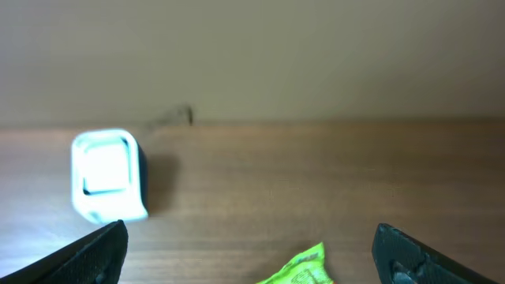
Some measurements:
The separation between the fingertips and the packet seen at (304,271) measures 30 cm.
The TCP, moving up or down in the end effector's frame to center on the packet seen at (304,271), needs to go 24 cm down.
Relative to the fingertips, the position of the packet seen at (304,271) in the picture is lower.
